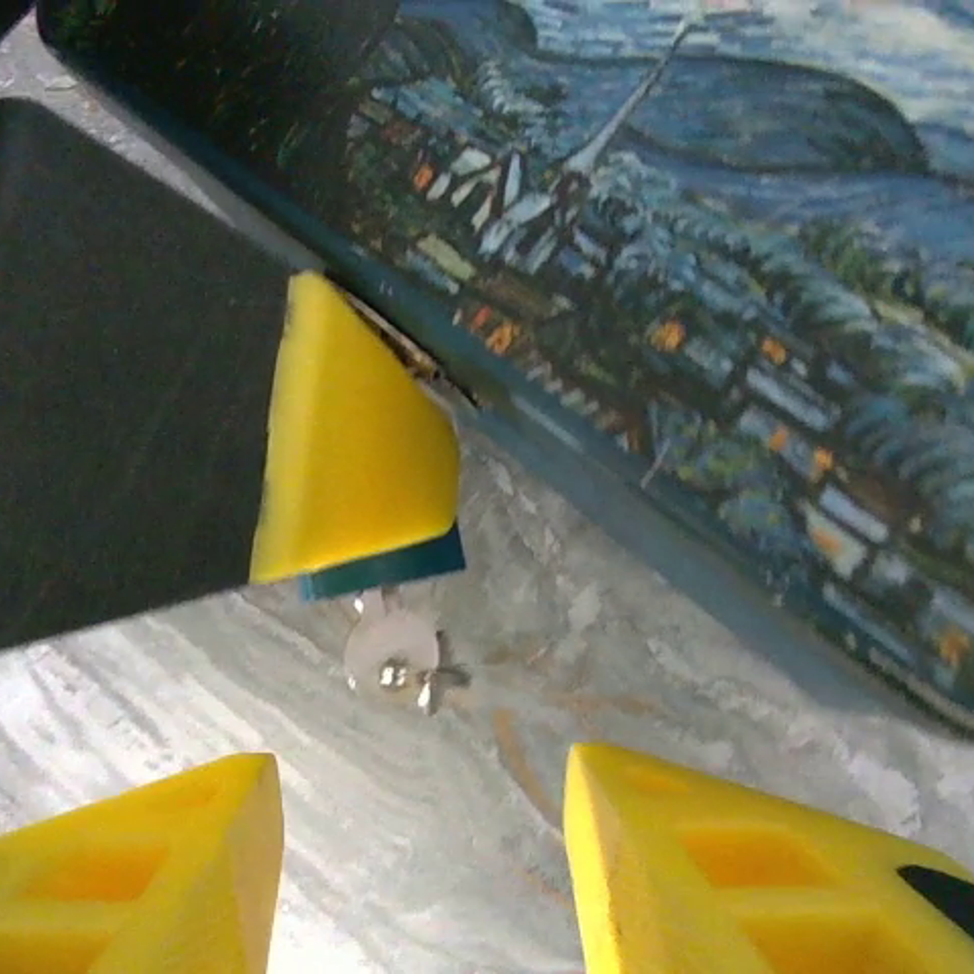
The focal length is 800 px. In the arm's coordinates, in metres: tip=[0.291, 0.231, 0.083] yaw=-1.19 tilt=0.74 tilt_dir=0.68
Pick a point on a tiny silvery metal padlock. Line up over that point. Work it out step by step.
Tiny silvery metal padlock: at (392, 656)
Spot straight below the gripper: (512, 749)
Gap right in the image ≈ -0.025 m
Gap up in the image ≈ 0.020 m
Image right, in the arm's axes = (cos(yaw), sin(yaw)) = (cos(-1.19), sin(-1.19)) = (0.372, -0.928)
Image up, in the arm's axes = (-sin(yaw), cos(yaw)) = (0.928, 0.372)
Move = gap right × image right + gap up × image up = -0.025 × (0.372, -0.928) + 0.020 × (0.928, 0.372) = (0.009, 0.031) m
Goal = tip + move = (0.291, 0.231) + (0.009, 0.031) = (0.300, 0.262) m
Length of the move = √(0.009² + 0.031²) = 0.032 m
Lined up to begin with (within 0.02 m)? 0.032 ≥ 0.02, so no
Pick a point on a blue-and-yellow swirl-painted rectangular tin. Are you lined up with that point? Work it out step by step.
Blue-and-yellow swirl-painted rectangular tin: at (737, 305)
Spot straight below the gripper: (512, 749)
Gap right in the image ≈ 0.040 m
Gap up in the image ≈ 0.051 m
Image right, in the arm's axes = (cos(yaw), sin(yaw)) = (cos(-1.19), sin(-1.19)) = (0.372, -0.928)
Image up, in the arm's axes = (-sin(yaw), cos(yaw)) = (0.928, 0.372)
Move = gap right × image right + gap up × image up = 0.040 × (0.372, -0.928) + 0.051 × (0.928, 0.372) = (0.062, -0.018) m
Goal = tip + move = (0.291, 0.231) + (0.062, -0.018) = (0.353, 0.213) m
Length of the move = √(0.062² + (-0.018)²) = 0.065 m
Lined up (within 0.02 m)? 0.065 ≥ 0.02, so no
